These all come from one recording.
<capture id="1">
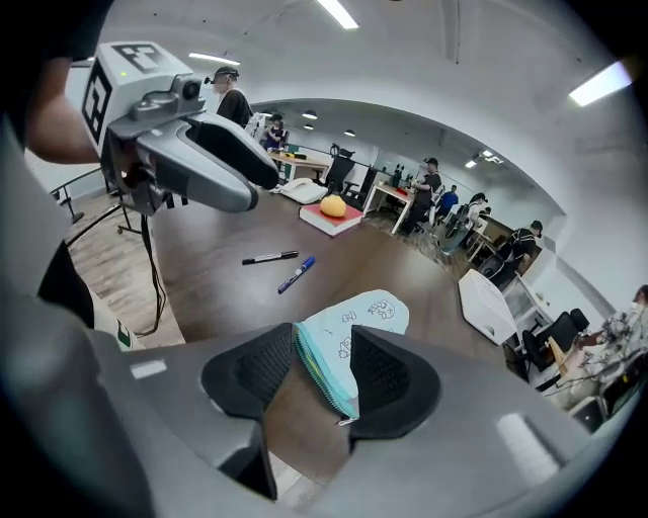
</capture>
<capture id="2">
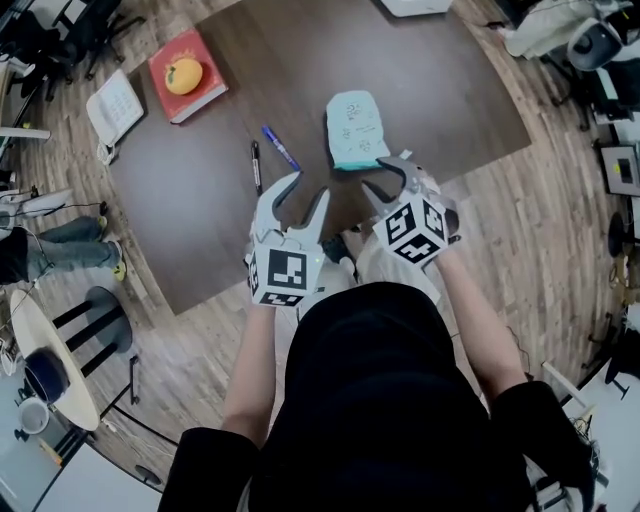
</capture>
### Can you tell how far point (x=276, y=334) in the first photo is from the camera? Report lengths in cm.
About 8.9 centimetres

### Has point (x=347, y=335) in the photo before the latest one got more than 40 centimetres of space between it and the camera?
Nope

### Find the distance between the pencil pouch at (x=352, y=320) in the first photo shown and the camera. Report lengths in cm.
About 22.2 centimetres

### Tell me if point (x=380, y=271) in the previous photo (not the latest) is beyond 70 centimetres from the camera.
Nope

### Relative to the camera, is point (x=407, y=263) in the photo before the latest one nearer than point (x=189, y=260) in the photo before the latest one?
Nope

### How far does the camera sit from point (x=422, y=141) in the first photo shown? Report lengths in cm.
About 399.6 centimetres

